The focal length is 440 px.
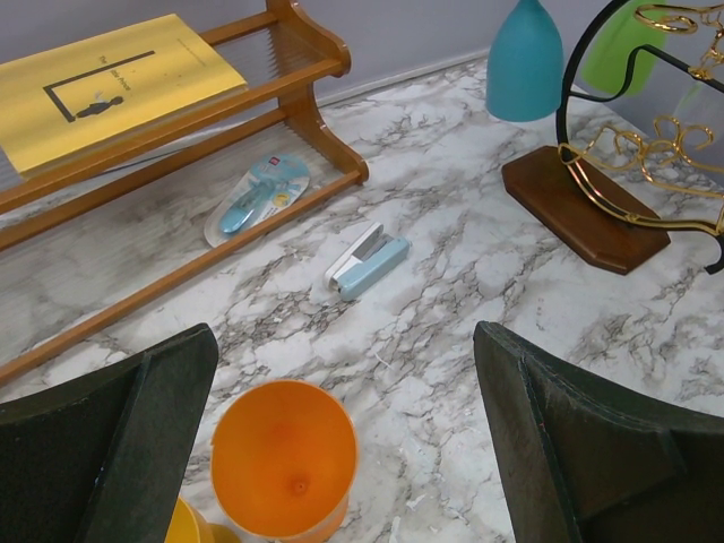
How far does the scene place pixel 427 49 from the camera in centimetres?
75.9

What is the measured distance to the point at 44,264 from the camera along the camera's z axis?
0.499 metres

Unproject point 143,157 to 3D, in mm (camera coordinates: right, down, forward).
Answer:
(-297, -159, 587)

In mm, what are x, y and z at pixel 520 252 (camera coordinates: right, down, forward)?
(189, -30, 542)

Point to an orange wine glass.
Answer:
[285, 455]

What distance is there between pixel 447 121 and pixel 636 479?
684 mm

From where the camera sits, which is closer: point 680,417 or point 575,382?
point 680,417

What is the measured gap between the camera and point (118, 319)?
46.3cm

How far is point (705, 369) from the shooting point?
0.464 meters

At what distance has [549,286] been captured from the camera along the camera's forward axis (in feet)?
1.688

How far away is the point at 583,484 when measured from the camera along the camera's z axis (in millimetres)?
78

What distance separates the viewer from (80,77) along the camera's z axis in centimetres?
41.7

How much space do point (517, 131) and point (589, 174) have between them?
5.15 inches

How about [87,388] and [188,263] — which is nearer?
[87,388]

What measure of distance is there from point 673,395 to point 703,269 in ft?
0.623

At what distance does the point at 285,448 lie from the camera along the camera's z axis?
340 mm

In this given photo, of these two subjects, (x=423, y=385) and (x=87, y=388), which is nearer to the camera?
(x=87, y=388)

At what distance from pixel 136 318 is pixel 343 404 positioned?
0.781 ft
